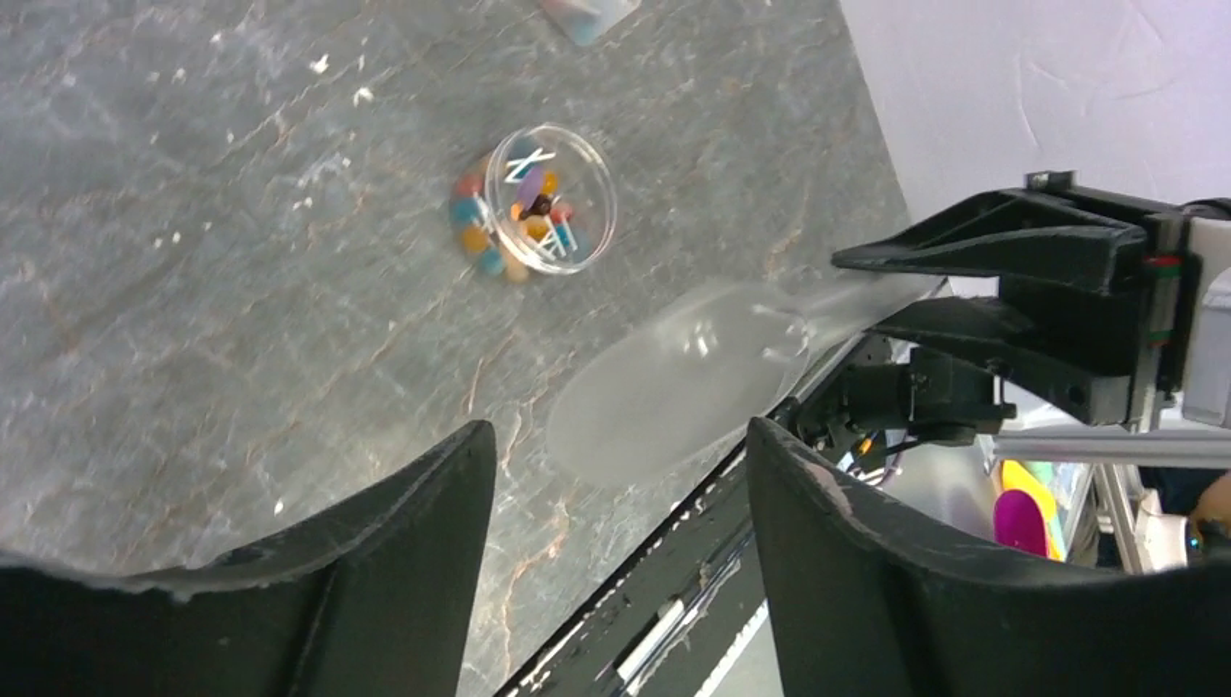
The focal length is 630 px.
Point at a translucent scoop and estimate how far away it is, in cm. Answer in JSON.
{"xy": [716, 359], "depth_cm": 25.4}
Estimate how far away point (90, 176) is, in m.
0.262
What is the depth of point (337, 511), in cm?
9.0
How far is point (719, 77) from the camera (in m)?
0.545
